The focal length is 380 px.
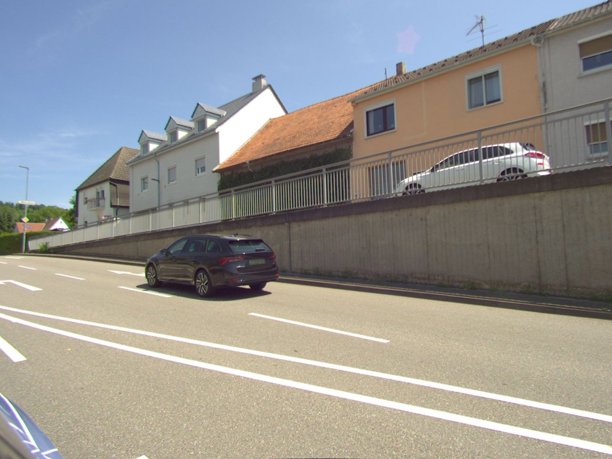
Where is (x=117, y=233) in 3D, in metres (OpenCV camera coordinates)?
(-11.23, 0.23, 23.30)

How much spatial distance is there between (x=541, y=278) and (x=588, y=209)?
160 cm

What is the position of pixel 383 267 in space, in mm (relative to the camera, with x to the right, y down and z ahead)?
(2165, 1019, 10466)

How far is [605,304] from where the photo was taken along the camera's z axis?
6826 millimetres

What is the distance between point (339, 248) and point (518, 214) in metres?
5.04

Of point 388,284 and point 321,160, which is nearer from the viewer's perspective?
point 388,284

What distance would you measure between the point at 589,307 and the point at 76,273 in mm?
17257

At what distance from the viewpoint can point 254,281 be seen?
7874 mm

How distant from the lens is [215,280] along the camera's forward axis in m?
8.64

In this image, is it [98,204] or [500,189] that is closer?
[500,189]

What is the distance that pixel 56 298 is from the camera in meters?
9.34

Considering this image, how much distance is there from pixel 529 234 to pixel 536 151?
2.46 m

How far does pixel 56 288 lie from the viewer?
1125 centimetres

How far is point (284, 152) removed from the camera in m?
22.2

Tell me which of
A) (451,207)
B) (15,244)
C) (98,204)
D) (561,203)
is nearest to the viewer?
(561,203)

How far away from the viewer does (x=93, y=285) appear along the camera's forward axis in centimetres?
1184

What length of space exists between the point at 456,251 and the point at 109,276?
1224 cm

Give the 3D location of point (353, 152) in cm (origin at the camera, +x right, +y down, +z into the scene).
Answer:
(249, -392, 1989)

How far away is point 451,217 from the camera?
30.1 ft

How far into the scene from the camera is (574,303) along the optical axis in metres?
6.99

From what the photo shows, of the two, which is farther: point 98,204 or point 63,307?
point 98,204

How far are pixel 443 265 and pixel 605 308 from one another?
11.0ft

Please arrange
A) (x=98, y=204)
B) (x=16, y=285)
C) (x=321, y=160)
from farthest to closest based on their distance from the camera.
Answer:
(x=98, y=204) → (x=321, y=160) → (x=16, y=285)
